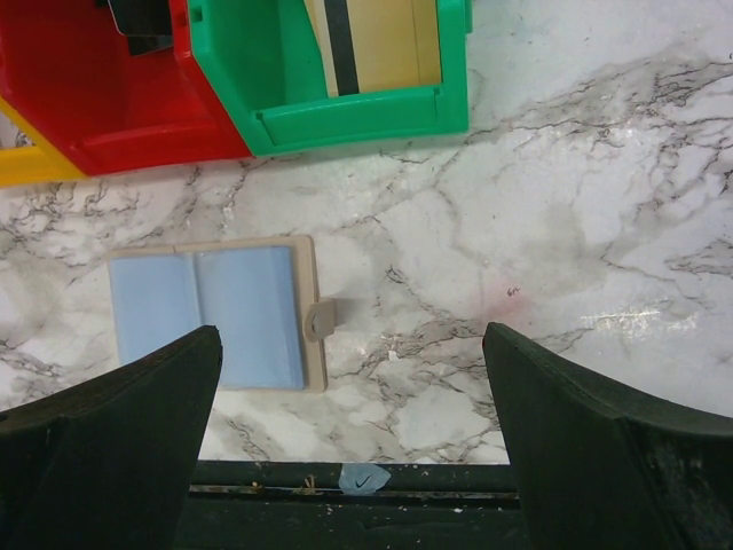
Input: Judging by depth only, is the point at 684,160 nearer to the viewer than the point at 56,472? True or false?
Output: False
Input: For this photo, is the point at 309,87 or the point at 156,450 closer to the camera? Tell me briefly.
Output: The point at 156,450, I think.
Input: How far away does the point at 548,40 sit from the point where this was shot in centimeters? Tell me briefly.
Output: Approximately 23.7 cm.
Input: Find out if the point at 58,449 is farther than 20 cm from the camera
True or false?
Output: False
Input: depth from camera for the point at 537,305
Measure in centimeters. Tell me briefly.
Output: 25.7 cm, roughly.
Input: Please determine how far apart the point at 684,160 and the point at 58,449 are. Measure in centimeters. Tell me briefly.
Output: Around 27.7 cm, point to point.
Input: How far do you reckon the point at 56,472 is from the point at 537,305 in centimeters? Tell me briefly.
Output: 23.7 cm or so.
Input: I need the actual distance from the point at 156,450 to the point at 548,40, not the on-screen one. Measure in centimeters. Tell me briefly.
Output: ~25.8 cm
